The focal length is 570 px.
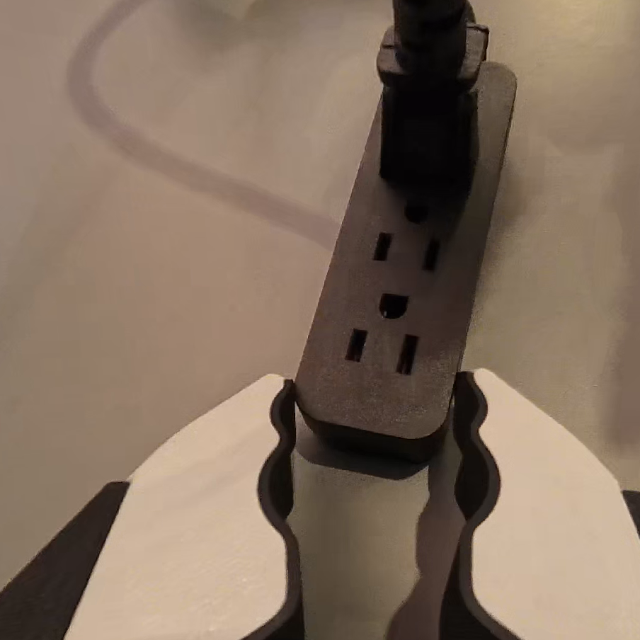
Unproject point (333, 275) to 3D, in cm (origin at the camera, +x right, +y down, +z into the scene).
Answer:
(0.5, -1.0, 15.2)

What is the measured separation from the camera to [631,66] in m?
0.200

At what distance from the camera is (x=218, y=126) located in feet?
0.713

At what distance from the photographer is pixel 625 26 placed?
0.209 metres

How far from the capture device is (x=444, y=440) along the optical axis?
0.484ft

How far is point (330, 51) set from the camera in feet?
0.742

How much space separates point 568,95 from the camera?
7.80 inches

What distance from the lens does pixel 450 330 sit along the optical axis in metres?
0.139

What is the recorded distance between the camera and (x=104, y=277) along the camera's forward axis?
0.194 m

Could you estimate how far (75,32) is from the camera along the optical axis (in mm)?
252

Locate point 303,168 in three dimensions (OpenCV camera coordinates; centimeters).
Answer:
(-0.3, -4.7, 20.2)

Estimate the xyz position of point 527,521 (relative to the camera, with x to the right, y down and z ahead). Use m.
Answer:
(0.032, 0.031, 0.079)
